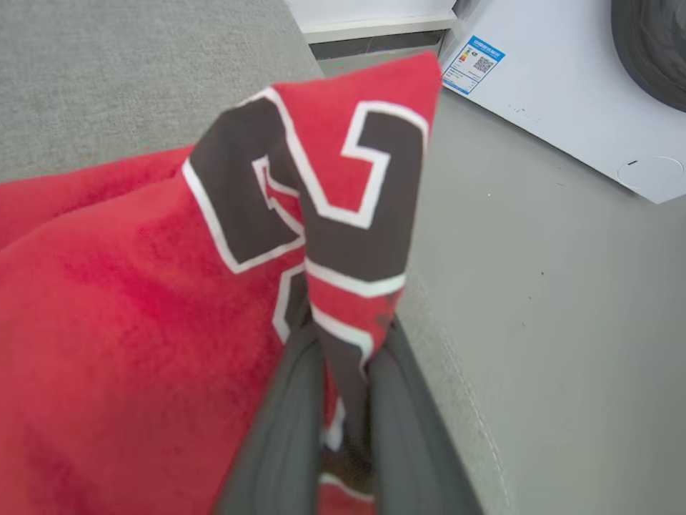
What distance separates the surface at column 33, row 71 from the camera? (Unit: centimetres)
approximately 13.9 cm

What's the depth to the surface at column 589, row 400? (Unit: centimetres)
approximately 62.4 cm

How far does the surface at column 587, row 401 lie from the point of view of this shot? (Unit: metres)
approximately 0.622 m

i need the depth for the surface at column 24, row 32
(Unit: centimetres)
approximately 14.3 cm

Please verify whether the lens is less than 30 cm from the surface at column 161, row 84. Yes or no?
yes

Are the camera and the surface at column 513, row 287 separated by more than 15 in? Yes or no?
yes

